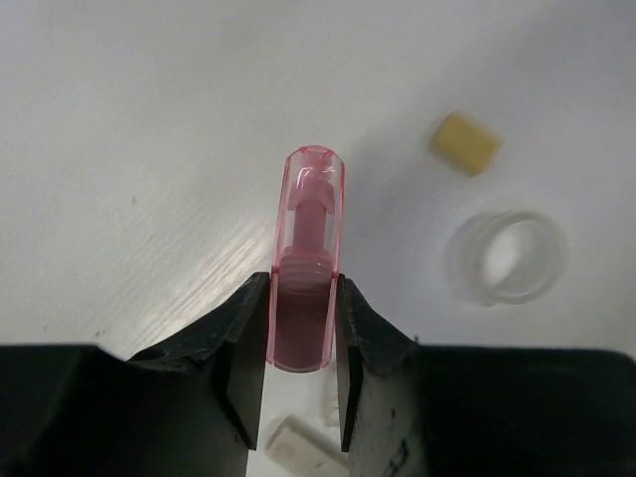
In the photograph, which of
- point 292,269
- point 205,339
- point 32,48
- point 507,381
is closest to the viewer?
point 507,381

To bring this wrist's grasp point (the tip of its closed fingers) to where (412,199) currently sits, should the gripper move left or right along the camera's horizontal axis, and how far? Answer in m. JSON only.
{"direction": "right", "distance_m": 0.061}

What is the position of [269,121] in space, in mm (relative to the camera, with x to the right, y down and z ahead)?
(-27, -68, 221)

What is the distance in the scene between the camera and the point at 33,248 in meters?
0.215

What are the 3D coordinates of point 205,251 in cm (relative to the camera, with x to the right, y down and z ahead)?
(-6.4, 0.5, 22.0)

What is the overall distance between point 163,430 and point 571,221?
0.251 metres

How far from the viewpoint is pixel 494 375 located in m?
0.033

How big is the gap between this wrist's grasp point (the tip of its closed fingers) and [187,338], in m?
0.068

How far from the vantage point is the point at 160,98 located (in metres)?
0.218

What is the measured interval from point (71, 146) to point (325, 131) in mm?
143

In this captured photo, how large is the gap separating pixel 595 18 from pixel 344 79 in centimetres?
15.5

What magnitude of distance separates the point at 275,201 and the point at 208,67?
85 mm

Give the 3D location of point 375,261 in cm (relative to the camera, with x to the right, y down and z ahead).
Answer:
(3.3, 1.1, 22.5)

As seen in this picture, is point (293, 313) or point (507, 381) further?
point (293, 313)

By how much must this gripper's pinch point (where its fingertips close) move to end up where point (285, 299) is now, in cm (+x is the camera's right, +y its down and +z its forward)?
(-0.5, 0.4, -1.0)

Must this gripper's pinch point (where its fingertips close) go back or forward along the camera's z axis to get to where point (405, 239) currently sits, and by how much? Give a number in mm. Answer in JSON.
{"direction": "forward", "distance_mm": 76}

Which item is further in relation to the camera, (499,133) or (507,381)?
(499,133)

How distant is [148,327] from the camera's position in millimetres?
219

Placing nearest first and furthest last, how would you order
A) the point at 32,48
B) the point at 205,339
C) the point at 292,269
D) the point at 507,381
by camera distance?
the point at 507,381
the point at 205,339
the point at 292,269
the point at 32,48

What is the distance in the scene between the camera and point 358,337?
0.087 meters

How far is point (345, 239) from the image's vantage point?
0.224 meters

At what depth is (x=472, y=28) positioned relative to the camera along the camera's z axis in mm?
227

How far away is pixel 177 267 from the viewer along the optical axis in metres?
0.220

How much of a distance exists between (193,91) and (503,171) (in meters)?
0.185

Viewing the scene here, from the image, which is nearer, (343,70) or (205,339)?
(205,339)

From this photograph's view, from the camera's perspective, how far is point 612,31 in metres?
0.231

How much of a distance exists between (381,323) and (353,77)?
17.1cm
